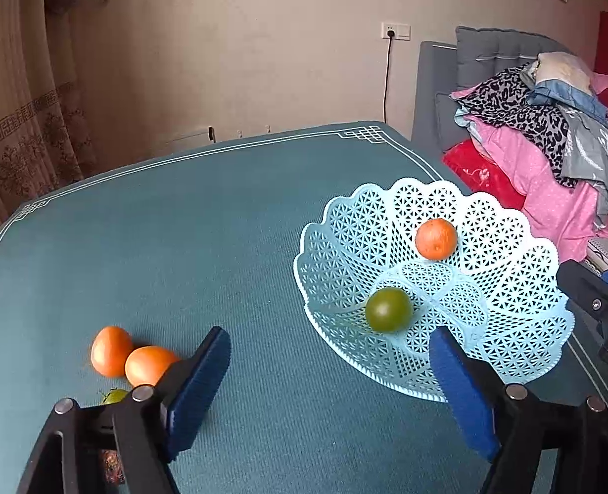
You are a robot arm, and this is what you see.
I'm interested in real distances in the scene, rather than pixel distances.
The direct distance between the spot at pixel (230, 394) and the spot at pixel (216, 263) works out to 135 millimeters.
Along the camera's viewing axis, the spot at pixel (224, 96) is 1258 millimeters out.
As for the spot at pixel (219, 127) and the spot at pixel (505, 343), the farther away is the spot at pixel (219, 127).
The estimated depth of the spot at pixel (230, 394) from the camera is 196 millimeters.
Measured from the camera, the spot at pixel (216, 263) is 292 millimeters away.
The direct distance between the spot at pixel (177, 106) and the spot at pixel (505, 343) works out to 1451 millimeters.
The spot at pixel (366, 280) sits 260 millimeters from the camera.
